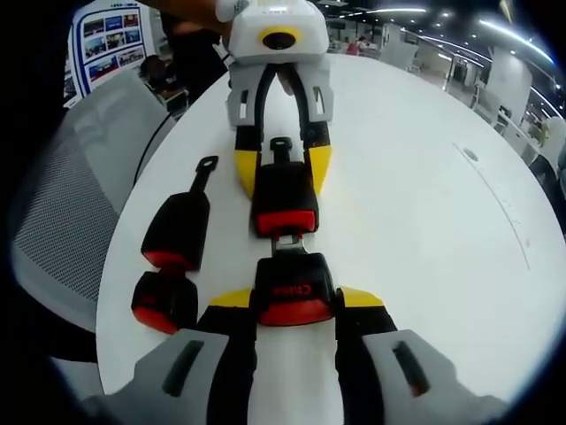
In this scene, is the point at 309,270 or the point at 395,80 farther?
the point at 395,80

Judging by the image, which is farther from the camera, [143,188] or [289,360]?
[143,188]

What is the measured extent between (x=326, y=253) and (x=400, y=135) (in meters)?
0.258

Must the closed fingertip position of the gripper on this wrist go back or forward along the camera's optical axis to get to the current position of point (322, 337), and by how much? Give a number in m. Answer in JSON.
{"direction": "back", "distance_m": 0.021}

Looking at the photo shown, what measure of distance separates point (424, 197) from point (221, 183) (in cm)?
23.7

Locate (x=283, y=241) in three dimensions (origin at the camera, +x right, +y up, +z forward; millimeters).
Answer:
(-4, -23, 136)

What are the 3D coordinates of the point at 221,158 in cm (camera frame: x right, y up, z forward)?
(-8.9, 6.9, 23.2)

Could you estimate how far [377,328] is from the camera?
0.061 meters

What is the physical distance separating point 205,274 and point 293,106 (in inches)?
12.75

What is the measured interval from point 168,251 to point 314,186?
137 mm

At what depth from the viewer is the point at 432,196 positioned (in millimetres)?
178

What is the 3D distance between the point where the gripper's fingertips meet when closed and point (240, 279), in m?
0.042

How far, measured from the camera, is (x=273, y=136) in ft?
0.834

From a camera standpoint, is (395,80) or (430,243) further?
(395,80)

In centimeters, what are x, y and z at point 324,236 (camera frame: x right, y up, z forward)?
(3.0, -2.3, 15.5)

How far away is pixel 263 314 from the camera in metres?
0.098

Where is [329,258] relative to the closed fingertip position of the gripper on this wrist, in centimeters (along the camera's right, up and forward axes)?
(2.8, 2.3, 1.7)

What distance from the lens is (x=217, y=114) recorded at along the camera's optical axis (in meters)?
0.336

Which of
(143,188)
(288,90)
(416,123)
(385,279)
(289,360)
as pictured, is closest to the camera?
(289,360)

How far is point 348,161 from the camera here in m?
0.217

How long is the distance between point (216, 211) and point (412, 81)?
978 mm

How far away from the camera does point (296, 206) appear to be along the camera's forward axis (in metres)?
0.137

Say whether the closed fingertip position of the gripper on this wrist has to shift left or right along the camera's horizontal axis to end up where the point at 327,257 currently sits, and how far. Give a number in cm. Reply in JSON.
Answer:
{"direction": "right", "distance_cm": 2.7}

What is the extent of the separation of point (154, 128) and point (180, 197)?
0.266 m

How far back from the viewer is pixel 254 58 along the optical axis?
0.110 metres

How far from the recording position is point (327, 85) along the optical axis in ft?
0.449

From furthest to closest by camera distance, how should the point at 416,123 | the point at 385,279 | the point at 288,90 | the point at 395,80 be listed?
the point at 395,80, the point at 416,123, the point at 288,90, the point at 385,279
